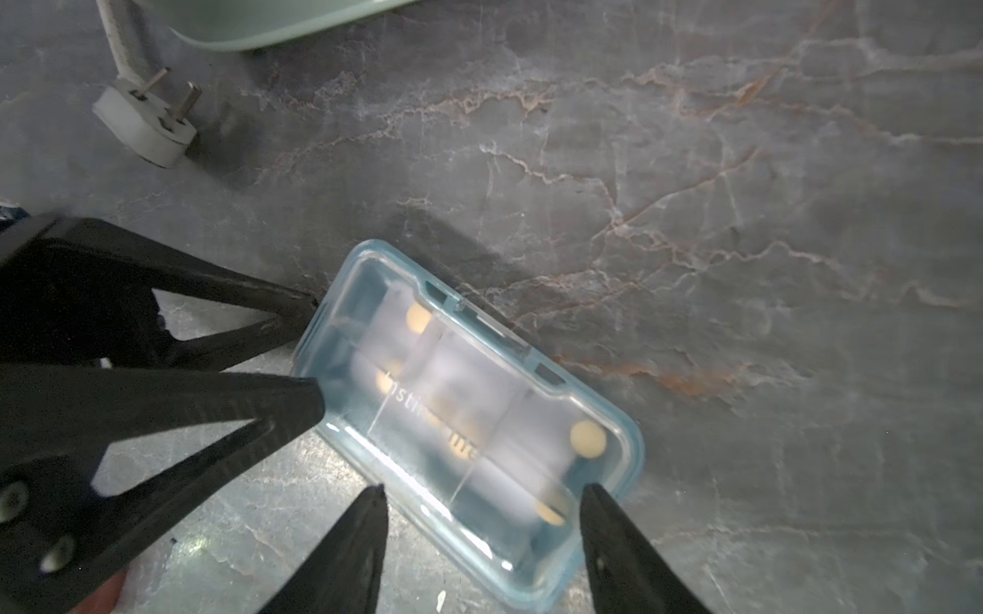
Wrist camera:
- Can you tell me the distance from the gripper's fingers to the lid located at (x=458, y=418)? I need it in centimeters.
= 3
